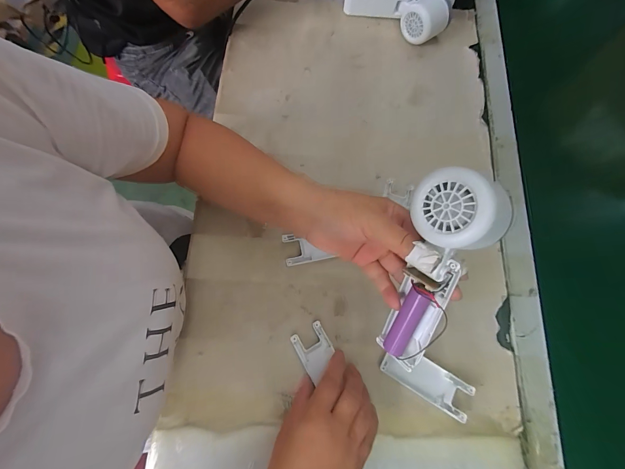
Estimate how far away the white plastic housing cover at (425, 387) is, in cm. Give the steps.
Edges: (380, 362), (467, 416)
Physical size ≈ 11.5 cm
Size in pixels = √((467 − 380)² + (416 − 362)²) = 102 px
Focal length ≈ 300 px
Distance from the camera = focal length × physical size ÷ size in pixels = 300 × 11.5 ÷ 102 = 33.8 cm
